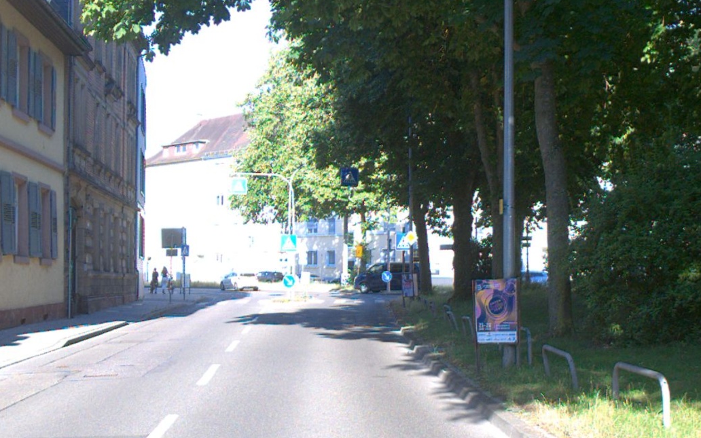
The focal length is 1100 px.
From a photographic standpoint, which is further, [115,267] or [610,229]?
[115,267]

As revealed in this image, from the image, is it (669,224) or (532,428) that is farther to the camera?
(669,224)

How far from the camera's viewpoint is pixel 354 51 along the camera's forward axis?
3107 centimetres

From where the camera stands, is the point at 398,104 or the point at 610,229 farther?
the point at 398,104

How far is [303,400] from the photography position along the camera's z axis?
40.8 ft

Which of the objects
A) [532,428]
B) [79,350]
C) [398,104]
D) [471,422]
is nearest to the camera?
[532,428]

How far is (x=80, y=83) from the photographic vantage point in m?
35.8

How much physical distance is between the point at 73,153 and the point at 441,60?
1168 cm

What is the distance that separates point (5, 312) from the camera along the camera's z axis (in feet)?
85.5

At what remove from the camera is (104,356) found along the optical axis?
744 inches

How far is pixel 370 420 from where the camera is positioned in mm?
10929

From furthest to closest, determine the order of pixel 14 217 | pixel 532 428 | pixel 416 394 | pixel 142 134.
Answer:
1. pixel 142 134
2. pixel 14 217
3. pixel 416 394
4. pixel 532 428

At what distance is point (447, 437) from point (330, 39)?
60.0 feet

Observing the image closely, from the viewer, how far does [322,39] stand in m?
27.5

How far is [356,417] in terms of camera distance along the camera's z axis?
1111 centimetres

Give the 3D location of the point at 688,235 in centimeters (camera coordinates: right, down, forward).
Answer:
(512, 25, 1670)

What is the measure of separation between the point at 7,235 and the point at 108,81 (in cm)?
1659

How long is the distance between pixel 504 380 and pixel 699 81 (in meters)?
17.5

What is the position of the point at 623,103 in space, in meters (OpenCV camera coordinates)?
(7.22, -2.90, 29.27)

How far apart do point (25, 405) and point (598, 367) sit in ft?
23.5

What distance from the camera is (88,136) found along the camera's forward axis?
122ft

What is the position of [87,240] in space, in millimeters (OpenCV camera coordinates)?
(-8926, 686, 37147)

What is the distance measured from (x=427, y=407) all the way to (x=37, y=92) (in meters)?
20.5
